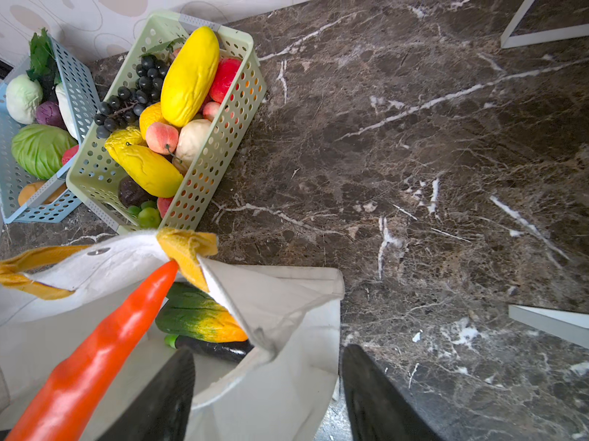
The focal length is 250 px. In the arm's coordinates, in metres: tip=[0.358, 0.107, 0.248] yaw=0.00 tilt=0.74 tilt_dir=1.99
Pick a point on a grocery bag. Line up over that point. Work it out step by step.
Grocery bag: pixel (0, 348)
Where the gripper would land: (287, 339)
Error right in the picture ≈ -0.260 m
Error up in the picture ≈ -0.029 m
Picture right, in the arm's axes = (cos(yaw), sin(yaw)) = (cos(0.00), sin(0.00)) = (1.000, 0.000)
Picture up, in the arm's axes = (-sin(yaw), cos(yaw)) = (0.000, 1.000)
Move = error right × picture right + error up × picture up = -0.260 × (1.000, 0.000) + (-0.029) × (0.000, 1.000) = (-0.260, -0.029) m
New position = tip + move = (0.358, 0.107) + (-0.260, -0.029) = (0.098, 0.078) m
Distance to move = √((-0.260)² + (-0.029)²) = 0.262 m
Lined up to begin with (within 0.02 m)? 0.262 ≥ 0.02, so no
